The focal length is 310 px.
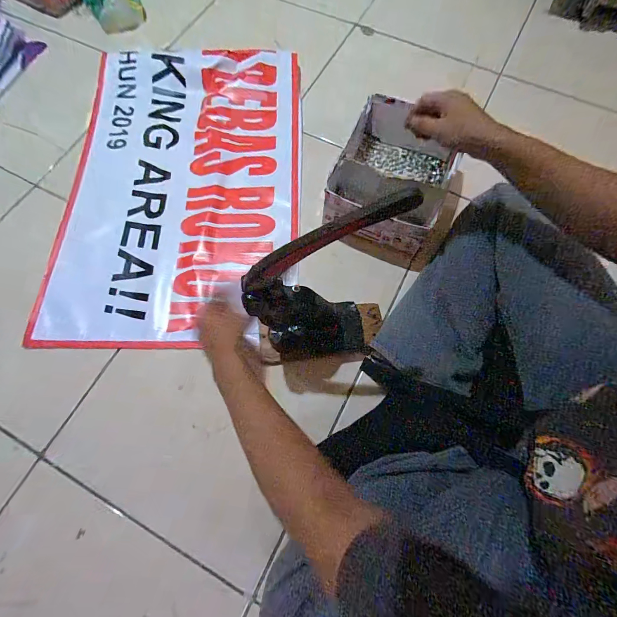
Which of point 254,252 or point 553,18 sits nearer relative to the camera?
point 254,252

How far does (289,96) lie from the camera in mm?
747

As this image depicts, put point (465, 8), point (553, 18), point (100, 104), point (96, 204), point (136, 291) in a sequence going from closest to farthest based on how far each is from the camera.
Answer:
point (136, 291)
point (96, 204)
point (100, 104)
point (553, 18)
point (465, 8)

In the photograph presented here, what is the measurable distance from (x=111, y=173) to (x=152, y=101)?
0.229 metres

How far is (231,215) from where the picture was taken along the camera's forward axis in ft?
2.177

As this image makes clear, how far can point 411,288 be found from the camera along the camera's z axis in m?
0.582

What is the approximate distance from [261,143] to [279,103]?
0.375 feet

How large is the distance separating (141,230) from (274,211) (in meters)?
0.279

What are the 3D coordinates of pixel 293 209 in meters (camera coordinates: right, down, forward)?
(-0.031, -0.213, 0.673)

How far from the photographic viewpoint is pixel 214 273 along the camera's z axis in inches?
24.44

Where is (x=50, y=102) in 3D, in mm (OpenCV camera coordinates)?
(-649, -520, 789)

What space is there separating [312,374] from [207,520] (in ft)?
0.917

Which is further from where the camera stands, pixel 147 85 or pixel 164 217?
pixel 147 85

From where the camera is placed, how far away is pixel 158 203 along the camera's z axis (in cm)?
67.1

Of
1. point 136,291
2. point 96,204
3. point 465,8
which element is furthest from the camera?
point 465,8

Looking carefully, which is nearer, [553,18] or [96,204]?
[96,204]

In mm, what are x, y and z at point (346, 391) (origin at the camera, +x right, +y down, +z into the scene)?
(69, 146, 554)

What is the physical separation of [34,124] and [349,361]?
94.0 cm

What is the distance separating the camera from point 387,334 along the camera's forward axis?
0.562 metres

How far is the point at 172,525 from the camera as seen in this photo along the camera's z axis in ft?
1.594

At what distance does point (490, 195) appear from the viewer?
0.539 metres

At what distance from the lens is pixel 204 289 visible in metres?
0.610

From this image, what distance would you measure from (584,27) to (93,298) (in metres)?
1.413
